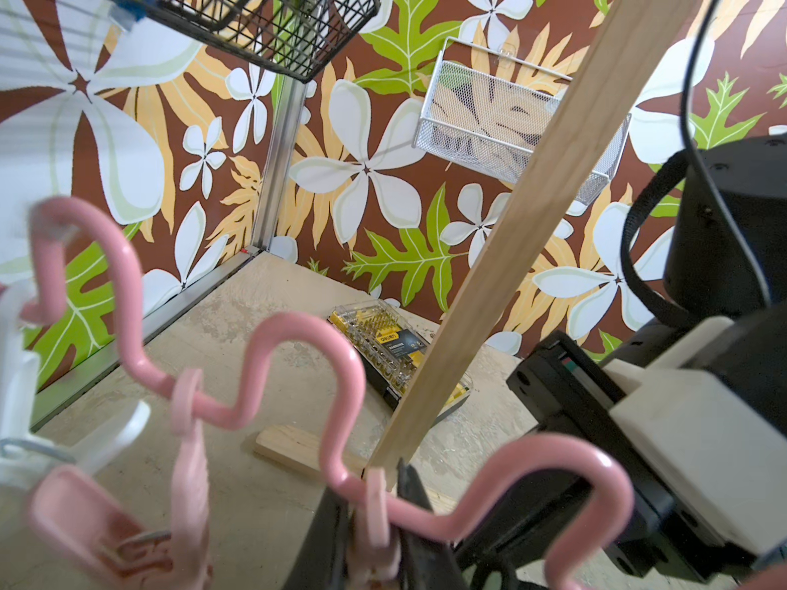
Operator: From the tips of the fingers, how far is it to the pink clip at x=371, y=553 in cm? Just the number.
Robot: 3.1
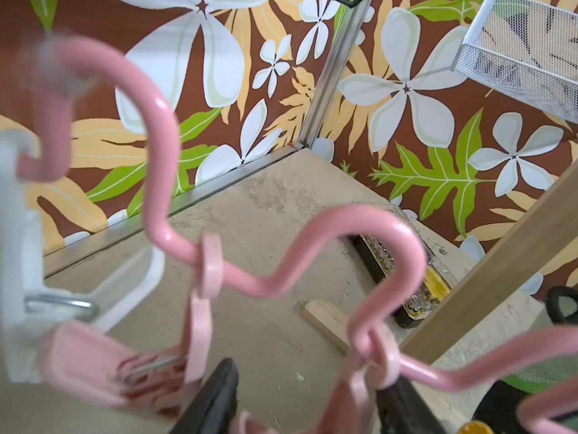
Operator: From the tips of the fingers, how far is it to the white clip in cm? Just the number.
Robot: 8.4
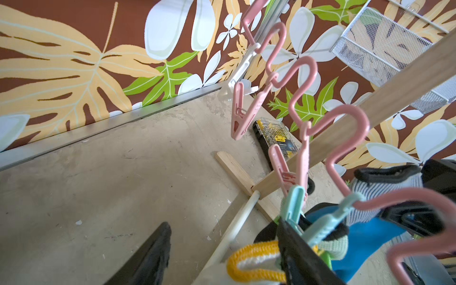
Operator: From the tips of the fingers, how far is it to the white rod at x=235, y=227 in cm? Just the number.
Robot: 18.9
